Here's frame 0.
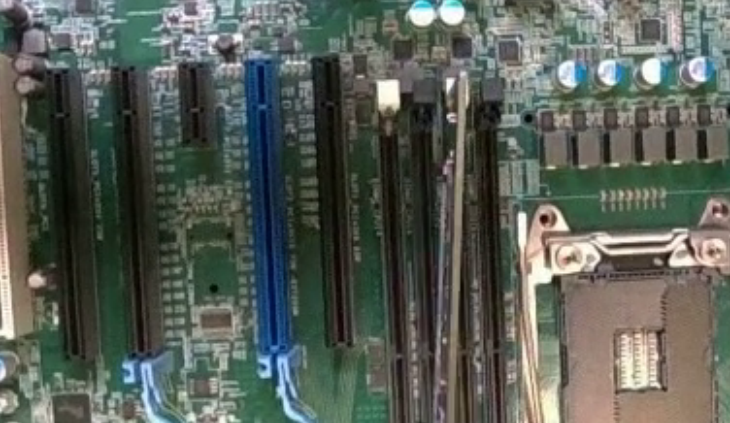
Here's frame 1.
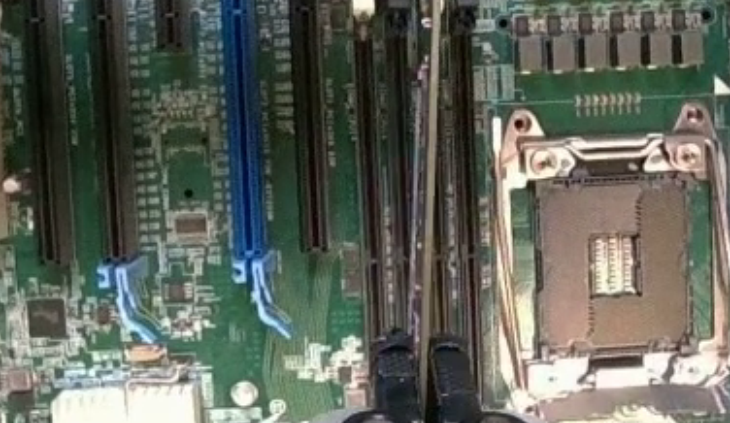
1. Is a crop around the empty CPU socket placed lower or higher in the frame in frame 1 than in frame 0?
higher
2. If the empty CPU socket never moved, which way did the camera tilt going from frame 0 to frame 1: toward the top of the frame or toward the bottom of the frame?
toward the bottom of the frame
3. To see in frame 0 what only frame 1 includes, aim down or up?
down
